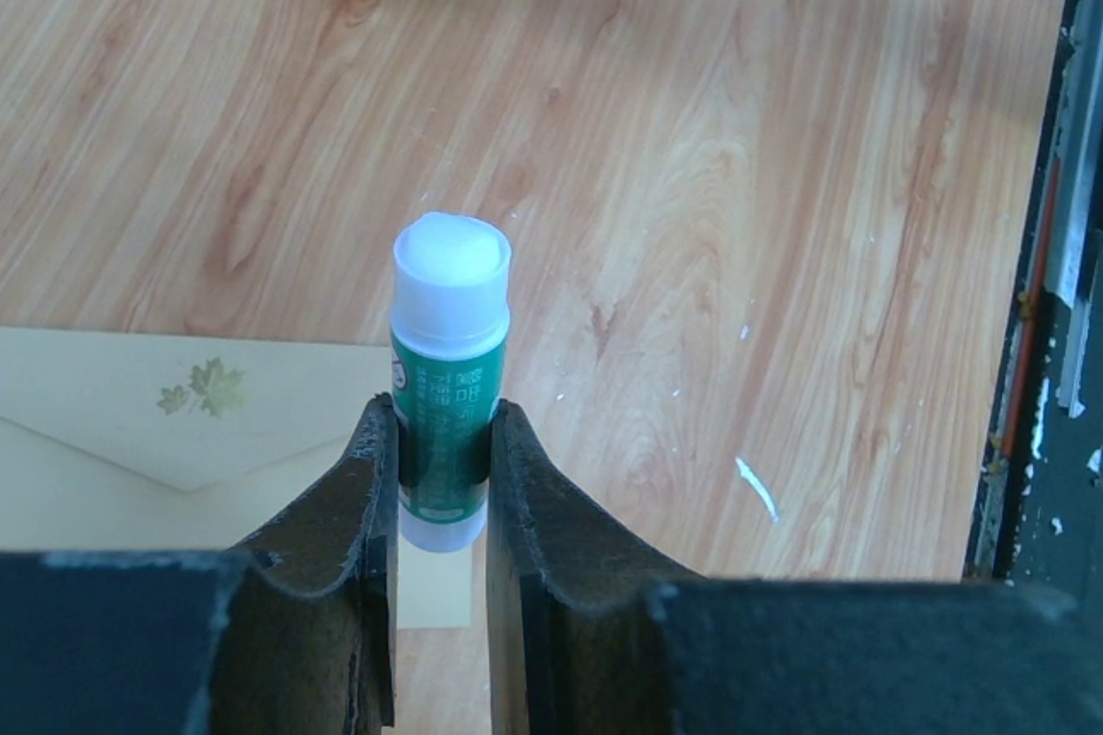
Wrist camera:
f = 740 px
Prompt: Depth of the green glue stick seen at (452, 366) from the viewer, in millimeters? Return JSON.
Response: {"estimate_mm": 117}

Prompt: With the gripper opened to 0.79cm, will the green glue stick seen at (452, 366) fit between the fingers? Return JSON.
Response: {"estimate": false}

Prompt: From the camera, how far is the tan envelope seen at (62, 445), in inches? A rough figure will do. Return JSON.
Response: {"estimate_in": 11}

